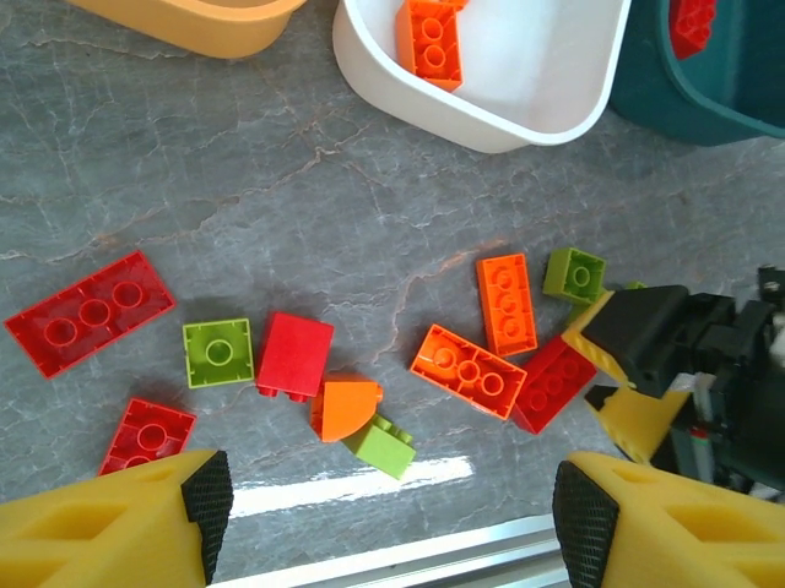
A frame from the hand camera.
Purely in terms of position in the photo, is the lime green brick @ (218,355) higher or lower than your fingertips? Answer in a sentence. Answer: In the photo, the lime green brick @ (218,355) appears higher than the fingertips.
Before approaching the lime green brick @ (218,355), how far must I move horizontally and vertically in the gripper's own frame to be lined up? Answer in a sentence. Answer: It's 8.8 cm left and 6.1 cm down in the gripper's frame.
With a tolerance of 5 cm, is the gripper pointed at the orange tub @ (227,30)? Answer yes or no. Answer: no
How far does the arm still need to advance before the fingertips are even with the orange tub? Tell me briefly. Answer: About 17.3 cm, forward only.
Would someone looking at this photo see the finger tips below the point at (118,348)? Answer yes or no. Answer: Yes.
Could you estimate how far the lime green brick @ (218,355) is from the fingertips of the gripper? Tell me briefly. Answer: Estimated at 17.2 cm.
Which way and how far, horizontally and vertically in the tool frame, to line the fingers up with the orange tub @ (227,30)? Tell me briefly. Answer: Move the gripper 7.5 cm left and 8.6 cm up.
